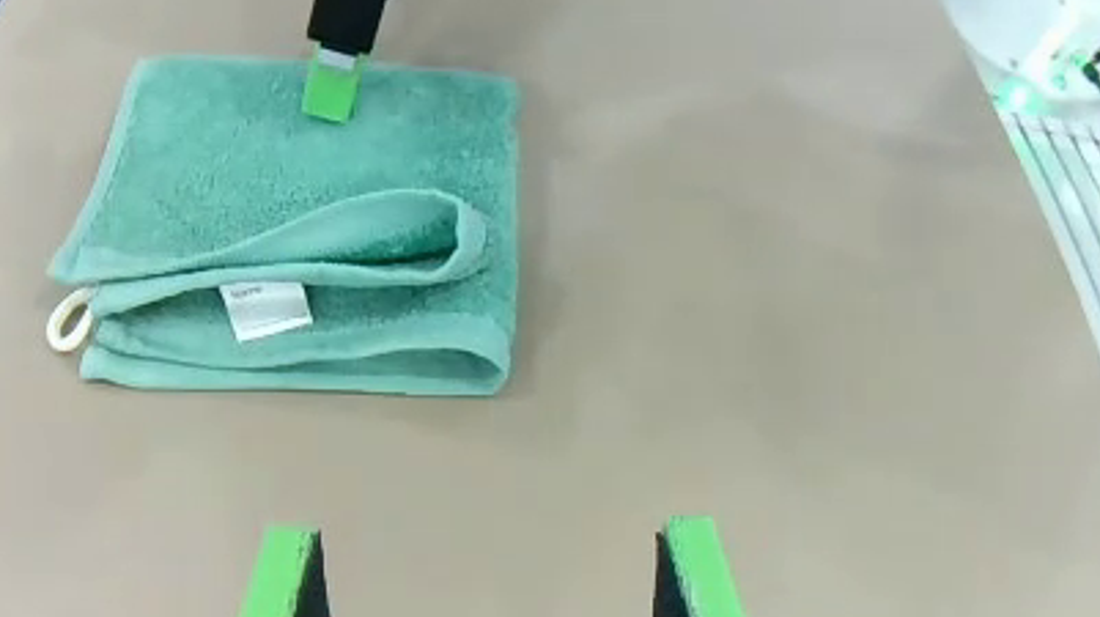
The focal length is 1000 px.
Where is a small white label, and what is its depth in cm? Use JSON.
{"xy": [259, 305], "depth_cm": 39.8}
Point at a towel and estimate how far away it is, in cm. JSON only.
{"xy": [388, 209], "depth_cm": 39.4}
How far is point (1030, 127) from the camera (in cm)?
76.5
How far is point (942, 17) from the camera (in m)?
0.608
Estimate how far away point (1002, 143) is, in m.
0.533
